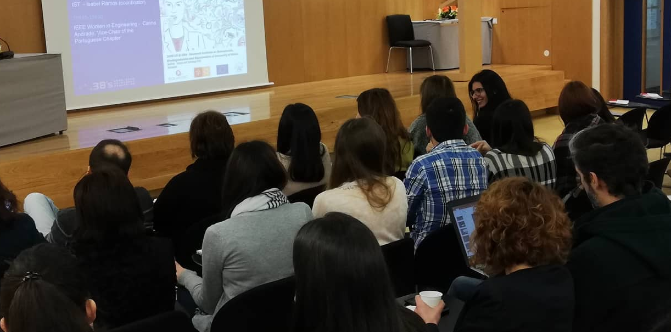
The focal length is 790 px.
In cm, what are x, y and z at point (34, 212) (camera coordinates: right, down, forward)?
(-142, 22, 375)

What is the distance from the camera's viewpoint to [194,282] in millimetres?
3088

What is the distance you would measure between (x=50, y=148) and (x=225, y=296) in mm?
4120

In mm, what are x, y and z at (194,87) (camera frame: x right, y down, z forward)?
(-1755, -981, 9860)

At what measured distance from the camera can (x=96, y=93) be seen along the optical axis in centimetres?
894

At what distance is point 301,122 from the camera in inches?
155

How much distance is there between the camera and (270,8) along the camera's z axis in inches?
423

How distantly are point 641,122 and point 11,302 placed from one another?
5.98 meters

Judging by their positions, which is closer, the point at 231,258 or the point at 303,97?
the point at 231,258

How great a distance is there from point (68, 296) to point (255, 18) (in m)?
8.85

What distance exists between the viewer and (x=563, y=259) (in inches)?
90.5

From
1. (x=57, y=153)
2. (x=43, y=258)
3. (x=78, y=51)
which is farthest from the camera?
(x=78, y=51)

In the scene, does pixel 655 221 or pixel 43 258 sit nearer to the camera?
pixel 43 258

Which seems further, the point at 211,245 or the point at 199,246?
the point at 199,246

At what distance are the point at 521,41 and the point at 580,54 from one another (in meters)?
1.02

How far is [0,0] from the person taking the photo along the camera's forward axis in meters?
8.33

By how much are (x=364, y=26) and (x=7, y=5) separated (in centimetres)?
522

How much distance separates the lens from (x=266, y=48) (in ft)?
35.1

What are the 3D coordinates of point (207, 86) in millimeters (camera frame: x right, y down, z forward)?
(-1615, -1002, 10007)

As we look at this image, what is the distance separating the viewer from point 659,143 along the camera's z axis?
6.63 m

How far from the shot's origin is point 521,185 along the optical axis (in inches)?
93.0

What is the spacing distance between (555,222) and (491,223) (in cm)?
18

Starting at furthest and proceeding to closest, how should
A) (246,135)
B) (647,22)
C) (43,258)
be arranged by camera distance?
(647,22), (246,135), (43,258)
